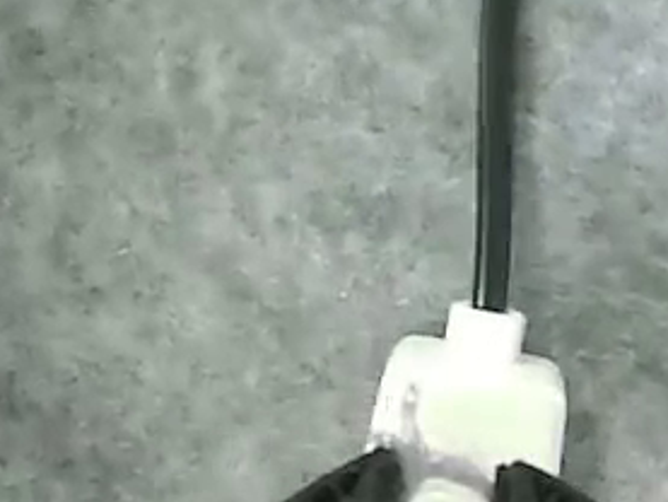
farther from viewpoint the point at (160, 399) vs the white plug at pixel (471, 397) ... point at (160, 399)
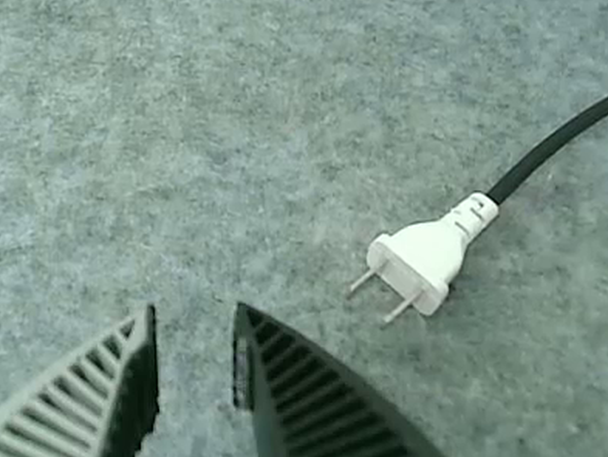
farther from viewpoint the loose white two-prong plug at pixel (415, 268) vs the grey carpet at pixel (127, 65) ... grey carpet
